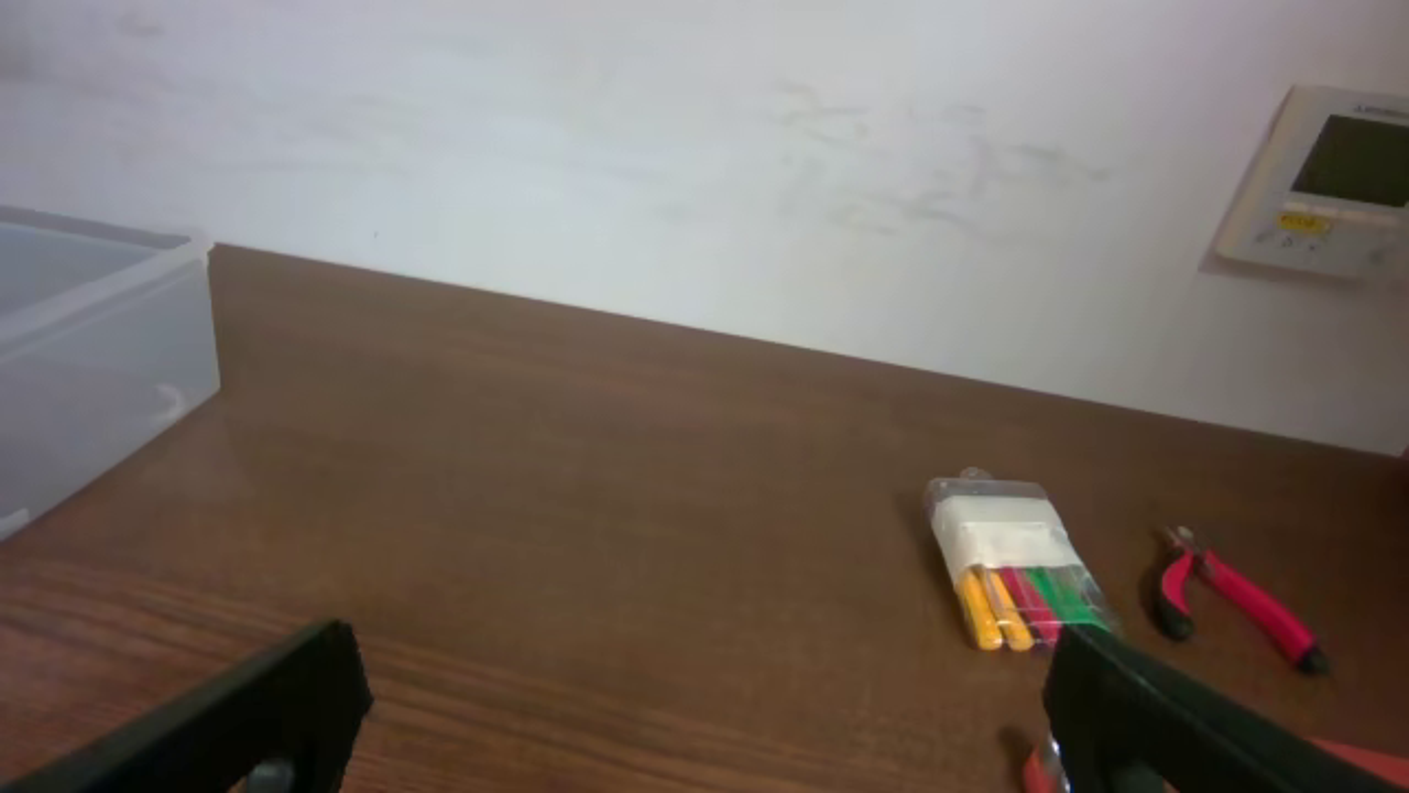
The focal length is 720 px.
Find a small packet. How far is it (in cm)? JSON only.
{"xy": [1024, 584], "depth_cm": 34.8}
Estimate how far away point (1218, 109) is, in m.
0.51
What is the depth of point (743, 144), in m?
0.57
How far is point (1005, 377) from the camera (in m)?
0.62
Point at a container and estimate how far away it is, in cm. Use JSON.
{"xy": [111, 373], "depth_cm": 34.4}
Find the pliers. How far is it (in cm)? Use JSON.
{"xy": [1192, 560], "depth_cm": 41.6}
